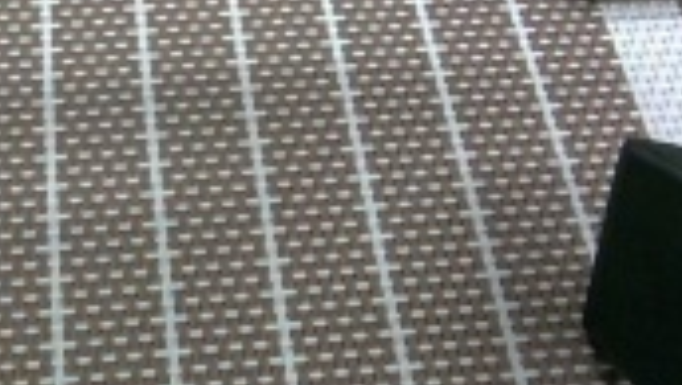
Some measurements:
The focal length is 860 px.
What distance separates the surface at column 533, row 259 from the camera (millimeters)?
110mm

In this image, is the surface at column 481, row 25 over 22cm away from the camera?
no

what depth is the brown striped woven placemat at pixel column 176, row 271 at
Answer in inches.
4in

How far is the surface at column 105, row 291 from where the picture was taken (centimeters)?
10cm

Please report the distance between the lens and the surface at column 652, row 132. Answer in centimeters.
12cm

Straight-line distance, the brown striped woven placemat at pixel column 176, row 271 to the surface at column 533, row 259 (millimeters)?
42mm

